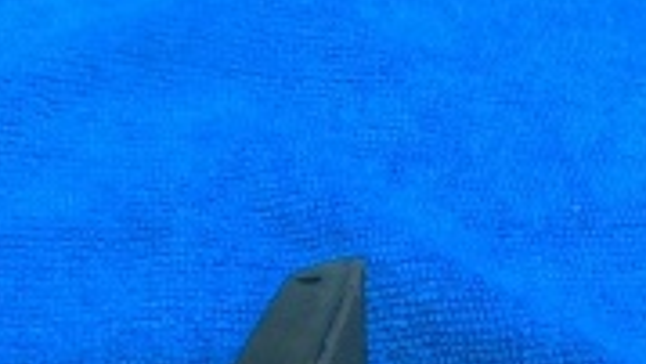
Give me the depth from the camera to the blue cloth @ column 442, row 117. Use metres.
0.186 metres.
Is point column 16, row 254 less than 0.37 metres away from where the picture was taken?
Yes.
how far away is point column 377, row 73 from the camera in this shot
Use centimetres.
19.3 centimetres.
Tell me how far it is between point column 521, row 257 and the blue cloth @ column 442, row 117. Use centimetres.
4.1 centimetres.
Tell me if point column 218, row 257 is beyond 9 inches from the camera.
No.
